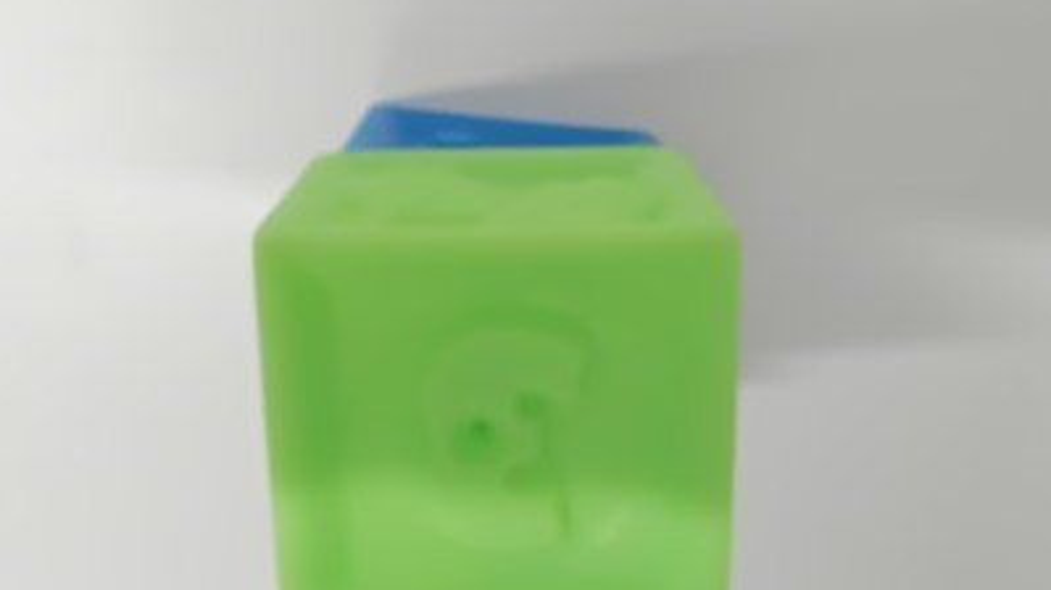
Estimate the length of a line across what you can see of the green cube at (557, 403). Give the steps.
Actual span ≈ 5.4 cm
Edges: (268, 406), (734, 402)
Apparent span = √((734 - 268)² + (406 - 402)²) = 466 px
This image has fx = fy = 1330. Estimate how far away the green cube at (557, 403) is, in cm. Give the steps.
Depth = focal length × actual span / apparent span = 1330 × 5.4 / 466 = 15.4 cm
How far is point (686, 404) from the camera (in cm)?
15.6
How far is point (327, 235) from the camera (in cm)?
15.0
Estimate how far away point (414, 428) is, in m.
0.156
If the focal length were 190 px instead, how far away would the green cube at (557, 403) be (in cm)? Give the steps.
Depth = focal length × actual span / apparent span = 190 × 5.4 / 466 = 2.2 cm
